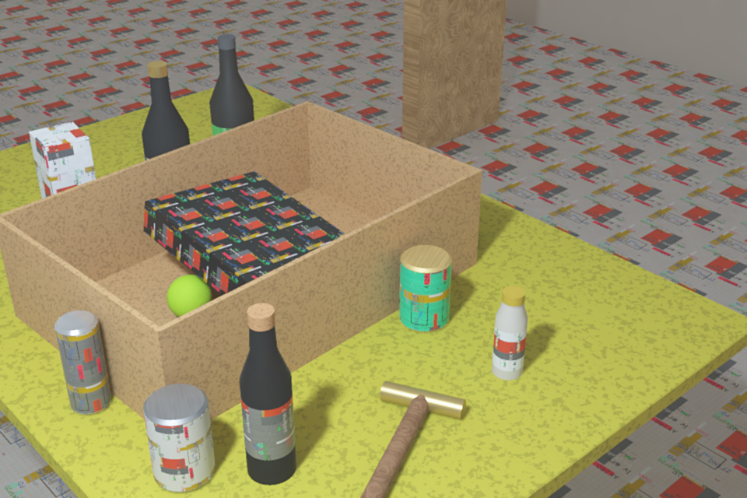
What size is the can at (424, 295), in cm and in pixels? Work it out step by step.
Physical span ≈ 12.6 cm
Edge pixels: (424, 331), (426, 245)
Apparent span = √((426 − 424)² + (331 − 245)²) = 86 px
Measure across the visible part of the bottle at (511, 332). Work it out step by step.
Physical span ≈ 4.2 cm
Edge pixels: (494, 331), (526, 334)
Apparent span = √((526 − 494)² + (334 − 331)²) = 32 px
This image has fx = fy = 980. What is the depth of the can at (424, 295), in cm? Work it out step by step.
Distance = focal length × physical span / apparent span = 980 × 12.6 / 86 = 143.6 cm
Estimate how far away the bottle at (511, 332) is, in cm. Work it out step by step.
Distance = focal length × physical span / apparent span = 980 × 4.2 / 32 = 128.6 cm
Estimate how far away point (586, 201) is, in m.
3.24
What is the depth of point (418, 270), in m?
1.39
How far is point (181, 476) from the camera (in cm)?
114.6
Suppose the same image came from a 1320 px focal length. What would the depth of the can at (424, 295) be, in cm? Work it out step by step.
Distance = focal length × physical span / apparent span = 1320 × 12.6 / 86 = 193.4 cm
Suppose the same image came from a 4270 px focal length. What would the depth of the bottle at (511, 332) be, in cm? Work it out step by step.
Distance = focal length × physical span / apparent span = 4270 × 4.2 / 32 = 560.4 cm
